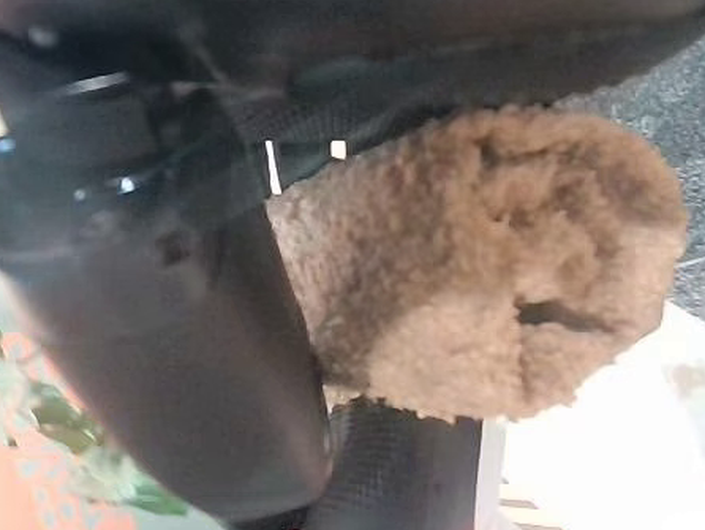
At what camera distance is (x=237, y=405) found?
0.077 meters

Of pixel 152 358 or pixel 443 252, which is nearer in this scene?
pixel 152 358

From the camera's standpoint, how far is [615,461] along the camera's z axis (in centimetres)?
63.0

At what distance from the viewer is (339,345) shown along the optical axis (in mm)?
112

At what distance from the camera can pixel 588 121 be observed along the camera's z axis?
9.2cm

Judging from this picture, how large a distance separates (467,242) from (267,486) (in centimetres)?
6.4

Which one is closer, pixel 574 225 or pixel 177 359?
pixel 177 359

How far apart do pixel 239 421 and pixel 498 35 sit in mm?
68

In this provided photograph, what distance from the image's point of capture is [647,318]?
0.325ft

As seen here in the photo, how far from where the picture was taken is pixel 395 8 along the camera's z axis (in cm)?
4.5

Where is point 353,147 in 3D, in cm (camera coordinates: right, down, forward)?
(0.0, -2.3, 9.3)

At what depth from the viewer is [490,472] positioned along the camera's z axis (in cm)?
15.8

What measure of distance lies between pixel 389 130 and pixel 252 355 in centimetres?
5.1

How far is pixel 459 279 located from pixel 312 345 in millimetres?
32

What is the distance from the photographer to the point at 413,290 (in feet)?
0.326

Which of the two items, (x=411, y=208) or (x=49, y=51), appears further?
(x=411, y=208)

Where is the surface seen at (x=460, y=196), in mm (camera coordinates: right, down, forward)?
(21, -13, 92)
